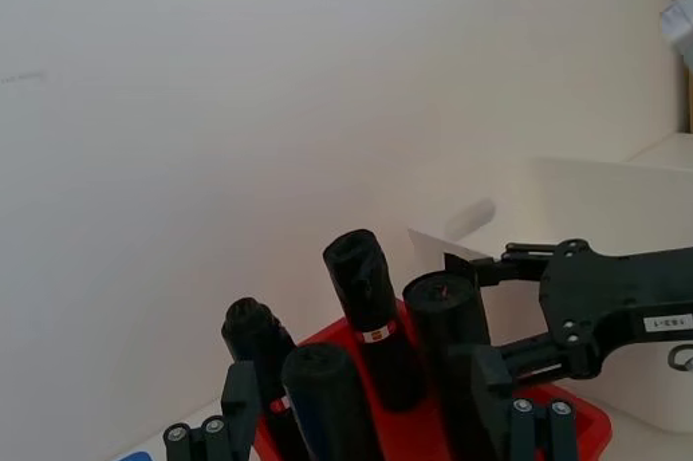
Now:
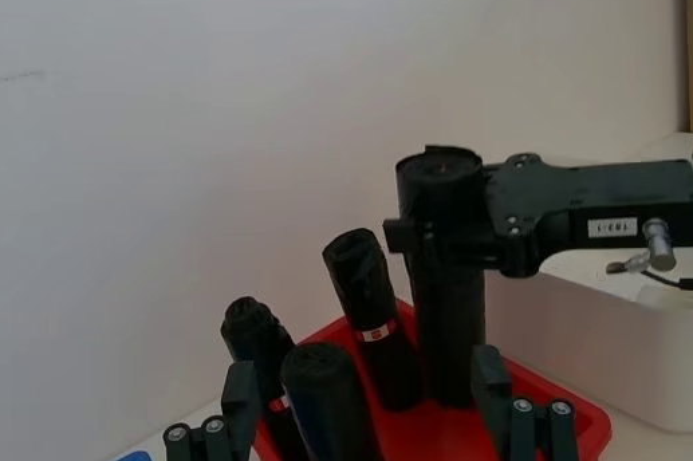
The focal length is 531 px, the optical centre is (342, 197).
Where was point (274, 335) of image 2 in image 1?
[275, 336]
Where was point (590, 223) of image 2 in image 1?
moved
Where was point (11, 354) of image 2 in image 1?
[12, 354]
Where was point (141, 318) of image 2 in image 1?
[141, 318]
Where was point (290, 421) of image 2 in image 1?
[290, 421]
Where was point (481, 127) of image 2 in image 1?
[481, 129]
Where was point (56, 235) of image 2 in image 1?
[57, 235]
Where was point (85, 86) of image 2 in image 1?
[86, 87]
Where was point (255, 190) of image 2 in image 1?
[255, 191]
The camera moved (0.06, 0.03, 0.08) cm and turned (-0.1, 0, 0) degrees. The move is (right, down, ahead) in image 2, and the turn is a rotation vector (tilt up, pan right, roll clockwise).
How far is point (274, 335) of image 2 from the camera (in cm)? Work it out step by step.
Match in image 1: (275, 336)
Lens distortion: small
Without the rotation = (275, 336) rotated by (0.1, 0, 0) degrees = (275, 335)
Disparity in x = 275 - 274 = 1 px, too small to triangulate
Depth by eye ~ 36.1 cm
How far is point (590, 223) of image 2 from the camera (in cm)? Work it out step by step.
Match in image 1: it moved, so can't triangulate
Depth by eye ~ 24.3 cm
